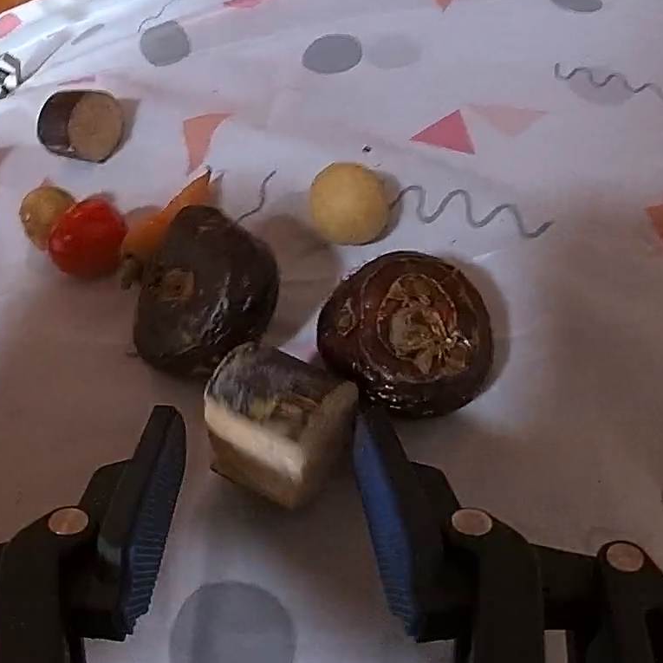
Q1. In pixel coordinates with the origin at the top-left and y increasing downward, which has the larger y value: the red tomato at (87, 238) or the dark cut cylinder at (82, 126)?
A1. the red tomato

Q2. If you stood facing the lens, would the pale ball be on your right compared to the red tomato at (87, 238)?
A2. no

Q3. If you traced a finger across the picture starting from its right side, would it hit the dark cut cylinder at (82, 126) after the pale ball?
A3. yes

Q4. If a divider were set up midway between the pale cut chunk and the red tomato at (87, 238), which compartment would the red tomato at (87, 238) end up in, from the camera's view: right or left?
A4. left

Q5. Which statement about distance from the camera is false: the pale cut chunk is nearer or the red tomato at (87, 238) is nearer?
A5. the red tomato is nearer

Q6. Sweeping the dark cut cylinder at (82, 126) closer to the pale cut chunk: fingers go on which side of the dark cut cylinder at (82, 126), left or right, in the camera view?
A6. left

